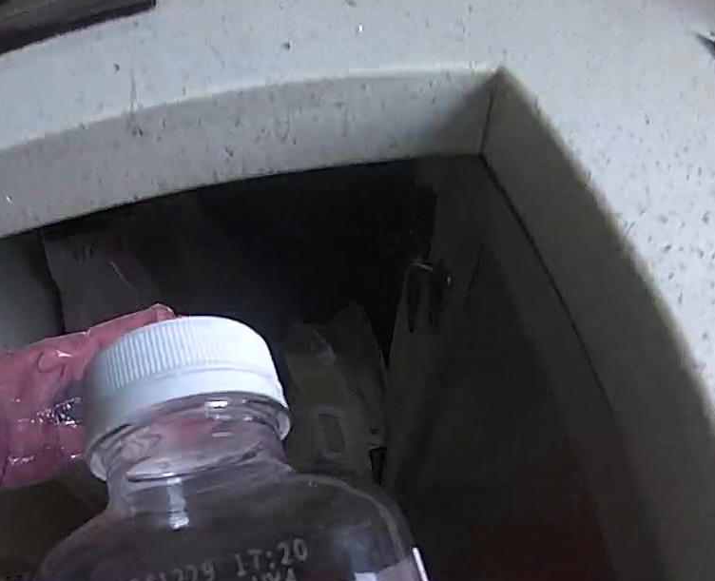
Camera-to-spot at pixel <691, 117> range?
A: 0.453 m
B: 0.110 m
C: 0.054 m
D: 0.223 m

D

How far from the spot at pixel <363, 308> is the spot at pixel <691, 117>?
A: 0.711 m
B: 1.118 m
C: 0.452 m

C

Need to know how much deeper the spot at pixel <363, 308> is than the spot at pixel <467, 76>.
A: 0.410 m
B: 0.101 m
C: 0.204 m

A

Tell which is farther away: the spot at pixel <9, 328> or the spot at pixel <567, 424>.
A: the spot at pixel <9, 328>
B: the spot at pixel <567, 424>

A

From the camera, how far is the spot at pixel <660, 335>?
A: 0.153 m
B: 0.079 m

A

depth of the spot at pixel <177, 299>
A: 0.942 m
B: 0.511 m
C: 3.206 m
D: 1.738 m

B

